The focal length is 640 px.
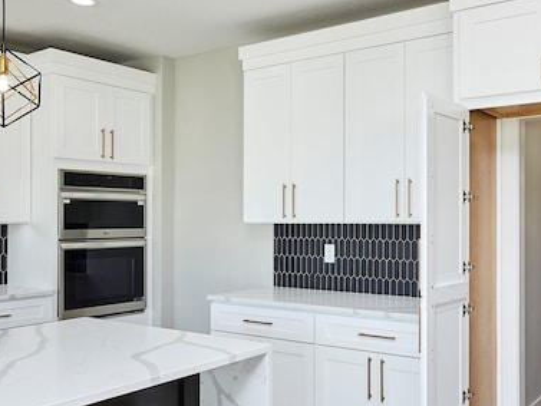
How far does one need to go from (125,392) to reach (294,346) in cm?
186

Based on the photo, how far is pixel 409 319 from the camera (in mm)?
3156

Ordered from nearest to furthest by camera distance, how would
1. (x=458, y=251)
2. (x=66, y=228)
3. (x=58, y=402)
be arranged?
(x=58, y=402)
(x=458, y=251)
(x=66, y=228)

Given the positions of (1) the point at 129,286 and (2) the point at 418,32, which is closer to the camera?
(2) the point at 418,32

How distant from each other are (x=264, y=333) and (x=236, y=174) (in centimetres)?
135

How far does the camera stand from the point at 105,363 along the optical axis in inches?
84.5

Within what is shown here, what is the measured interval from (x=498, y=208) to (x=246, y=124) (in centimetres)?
171

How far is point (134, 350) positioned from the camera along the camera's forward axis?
2.35 meters

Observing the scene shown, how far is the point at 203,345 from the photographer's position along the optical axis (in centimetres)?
244

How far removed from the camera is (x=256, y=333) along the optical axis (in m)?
3.85

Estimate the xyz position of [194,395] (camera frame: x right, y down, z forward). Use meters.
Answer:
(-0.29, 0.75, 2.51)

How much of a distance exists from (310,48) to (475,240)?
1.54m

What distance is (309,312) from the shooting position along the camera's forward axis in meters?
3.58

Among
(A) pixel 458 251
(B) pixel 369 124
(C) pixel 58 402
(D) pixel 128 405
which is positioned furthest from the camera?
(B) pixel 369 124

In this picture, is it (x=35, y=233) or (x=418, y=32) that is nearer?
(x=418, y=32)

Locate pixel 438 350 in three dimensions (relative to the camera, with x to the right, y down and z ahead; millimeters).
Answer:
(736, 649, 2738)

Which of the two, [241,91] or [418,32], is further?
[241,91]

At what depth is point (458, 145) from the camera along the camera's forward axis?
9.49ft

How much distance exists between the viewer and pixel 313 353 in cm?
357

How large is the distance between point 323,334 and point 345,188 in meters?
0.85

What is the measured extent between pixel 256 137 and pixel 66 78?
54.0 inches

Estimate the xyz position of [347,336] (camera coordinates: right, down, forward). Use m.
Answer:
(0.42, 0.72, 3.42)

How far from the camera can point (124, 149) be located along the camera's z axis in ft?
15.6
